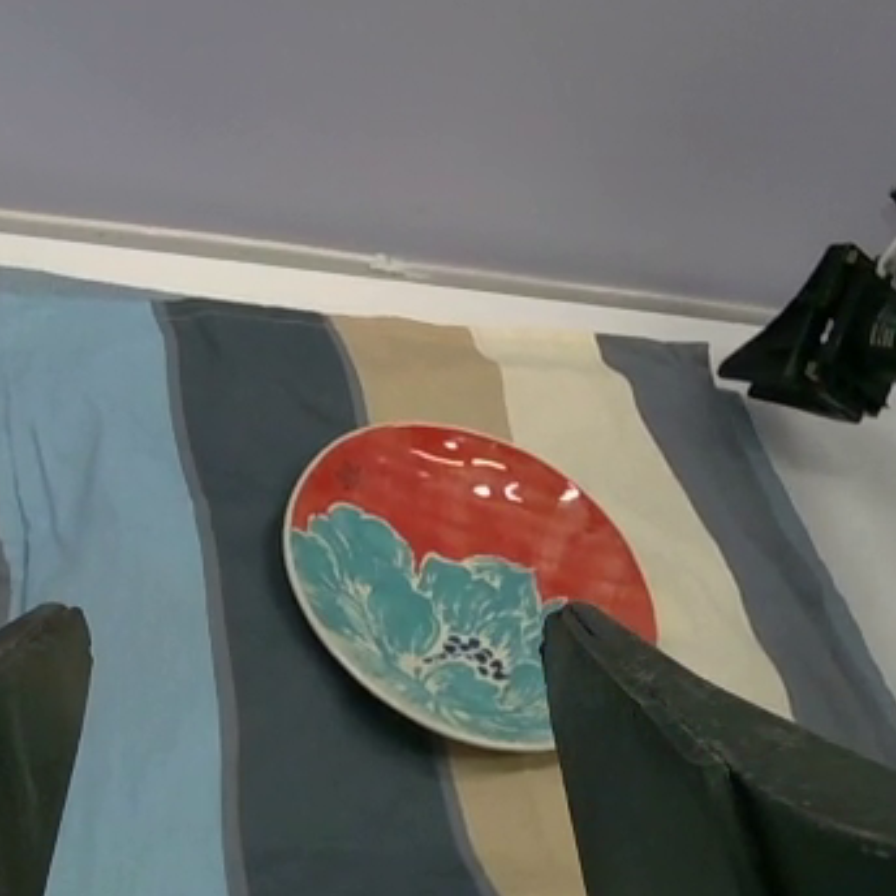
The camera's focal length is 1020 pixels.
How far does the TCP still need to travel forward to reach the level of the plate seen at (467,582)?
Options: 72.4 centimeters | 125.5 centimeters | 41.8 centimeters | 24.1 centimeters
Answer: 24.1 centimeters
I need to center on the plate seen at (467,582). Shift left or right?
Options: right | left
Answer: right
